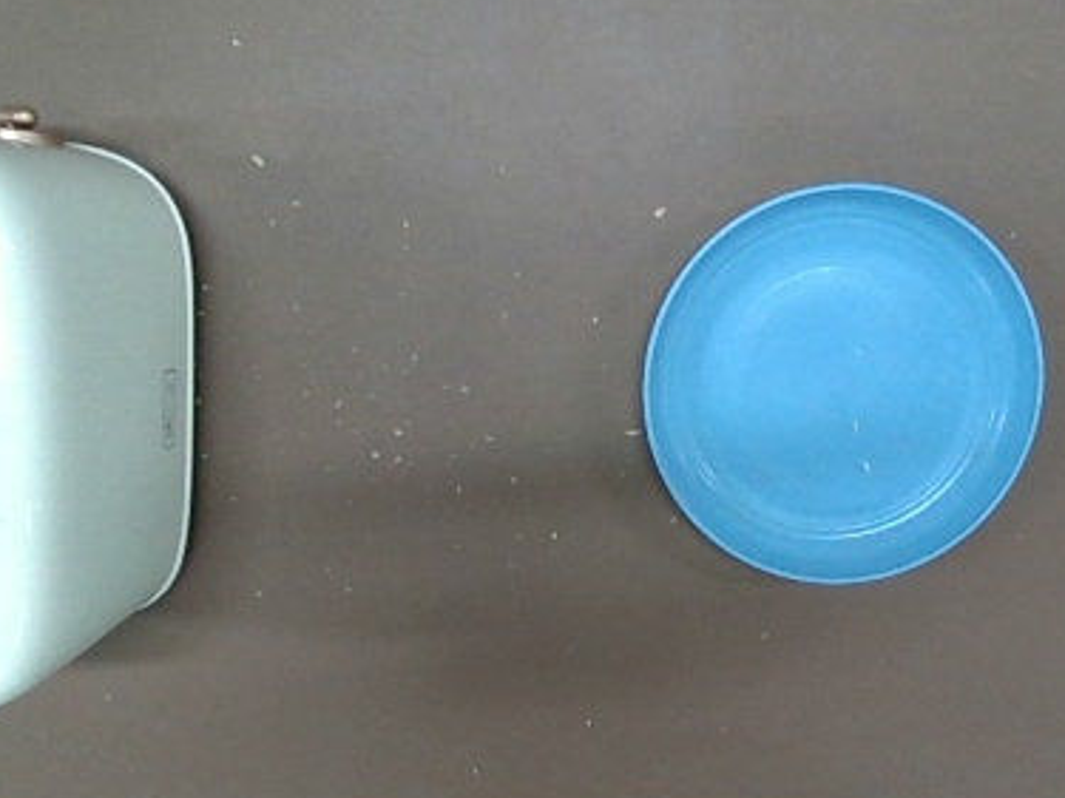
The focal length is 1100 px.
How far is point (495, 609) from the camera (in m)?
0.586
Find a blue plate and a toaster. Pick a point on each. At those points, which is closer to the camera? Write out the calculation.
Blue plate: at (842, 367), depth ≈ 55.8 cm
Toaster: at (15, 242), depth ≈ 39.0 cm
Comparison: 39.0 < 55.8
Closer to the camera: toaster
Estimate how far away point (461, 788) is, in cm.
60.7
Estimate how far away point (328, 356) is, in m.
0.554
